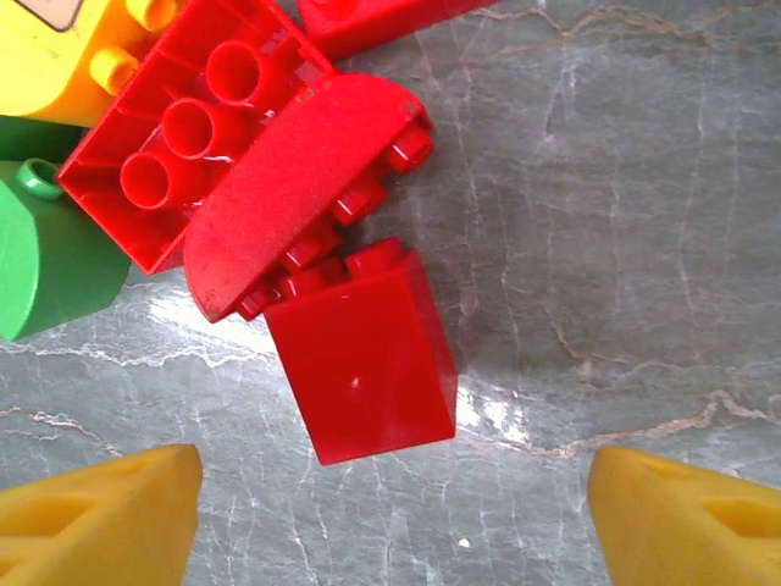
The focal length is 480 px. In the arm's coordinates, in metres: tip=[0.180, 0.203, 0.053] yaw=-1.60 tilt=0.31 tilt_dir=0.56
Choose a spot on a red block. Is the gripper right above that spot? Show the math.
Red block: pixel (366, 360)
Going straight down, the gripper lands at: (406, 440)
Gap right in the picture ≈ -0.009 m
Gap up in the picture ≈ 0.019 m
Picture right, in the arm's axes = (cos(yaw), sin(yaw)) = (cos(-1.60), sin(-1.60)) = (-0.029, -1.000)
Picture up, in the arm's axes = (-sin(yaw), cos(yaw)) = (1.000, -0.029)
Move = gap right · picture right + gap up · picture up = -0.009 · (-0.029, -1.000) + 0.019 · (1.000, -0.029) = (0.019, 0.008) m
New position = tip + move = (0.180, 0.203) + (0.019, 0.008) = (0.199, 0.211) m
Length of the move = √(0.019² + 0.008²) = 0.021 m
Lined up (within 0.02 m)? 0.021 ≥ 0.02, so no
